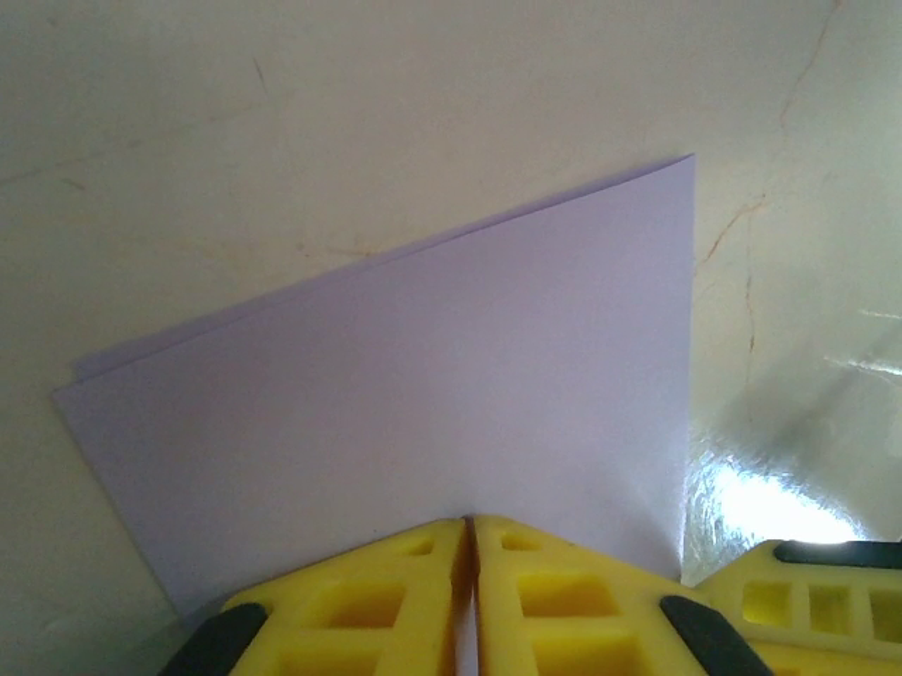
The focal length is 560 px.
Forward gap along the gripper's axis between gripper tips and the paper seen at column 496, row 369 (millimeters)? About 7mm.
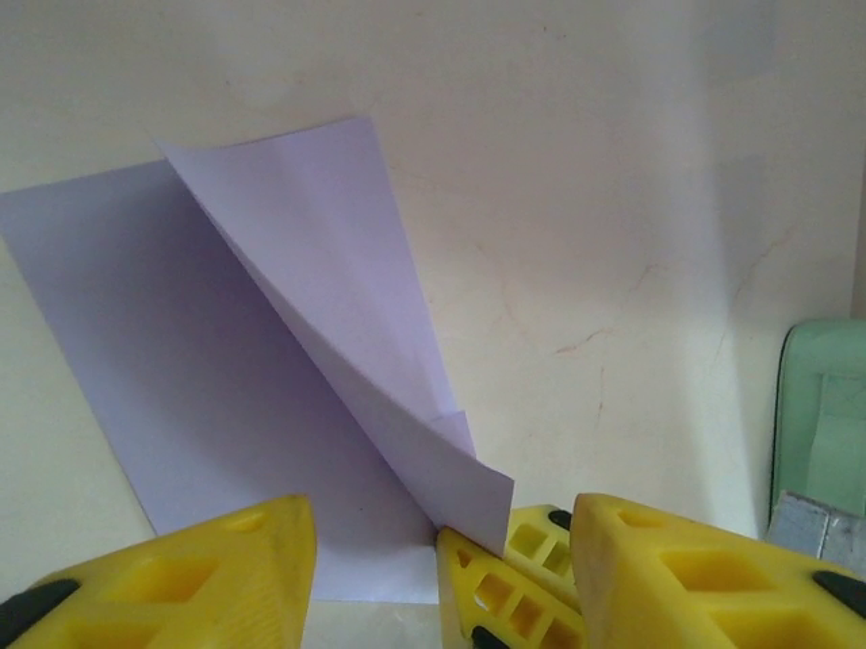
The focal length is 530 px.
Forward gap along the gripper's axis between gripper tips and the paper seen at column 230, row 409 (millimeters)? About 47mm.
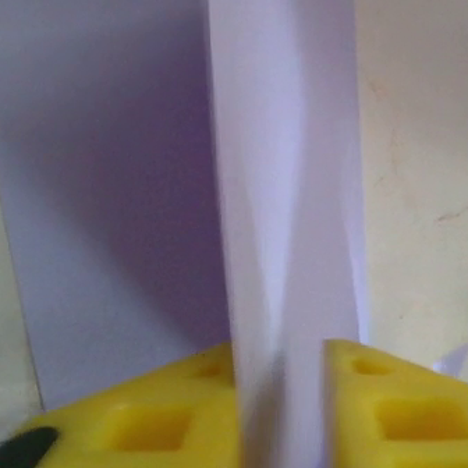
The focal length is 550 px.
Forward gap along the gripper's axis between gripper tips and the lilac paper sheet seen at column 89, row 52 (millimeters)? About 32mm.
